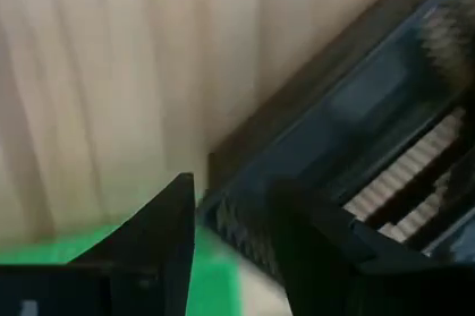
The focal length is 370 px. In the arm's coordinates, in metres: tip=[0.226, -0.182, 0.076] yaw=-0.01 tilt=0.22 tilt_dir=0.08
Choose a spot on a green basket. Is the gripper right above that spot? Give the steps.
Green basket: pixel (214, 295)
Spot straight below the gripper: (183, 98)
Gap right in the image ≈ 0.009 m
Gap up in the image ≈ -0.099 m
Image right, in the arm's axes = (cos(yaw), sin(yaw)) = (cos(-0.01), sin(-0.01)) = (1.000, -0.010)
Image up, in the arm's axes = (-sin(yaw), cos(yaw)) = (0.010, 1.000)
Move = gap right × image right + gap up × image up = 0.009 × (1.000, -0.010) + (-0.099) × (0.010, 1.000) = (0.008, -0.099) m
Goal = tip + move = (0.226, -0.182) + (0.008, -0.099) = (0.234, -0.281) m
Distance to move = √(0.008² + (-0.099)²) = 0.099 m
Lined up (within 0.02 m)? 0.099 ≥ 0.02, so no
